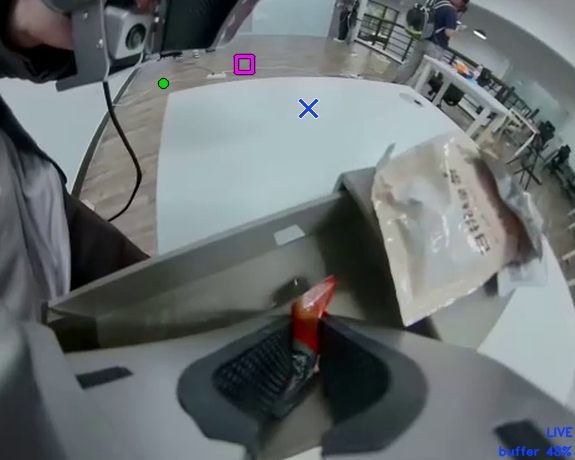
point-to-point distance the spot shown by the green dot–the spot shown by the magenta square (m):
1.121
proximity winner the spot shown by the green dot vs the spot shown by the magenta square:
spot shown by the green dot
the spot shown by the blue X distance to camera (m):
0.247
